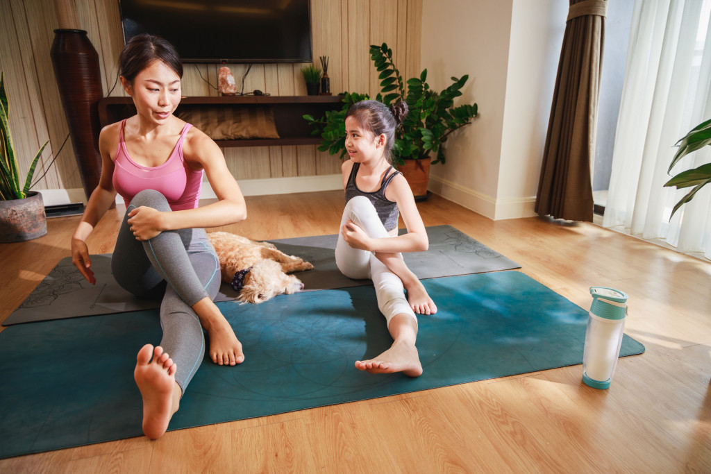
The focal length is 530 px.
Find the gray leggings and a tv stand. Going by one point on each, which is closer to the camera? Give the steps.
Gray leggings: at (179, 275), depth ≈ 144.6 cm
Tv stand: at (278, 104), depth ≈ 358.2 cm
Compare the depths: 144.6 < 358.2
Answer: gray leggings
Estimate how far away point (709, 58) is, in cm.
214.2
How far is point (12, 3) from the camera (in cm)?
300.4
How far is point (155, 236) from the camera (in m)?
1.392
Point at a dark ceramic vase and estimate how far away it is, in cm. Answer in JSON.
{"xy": [80, 98], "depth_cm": 300.6}
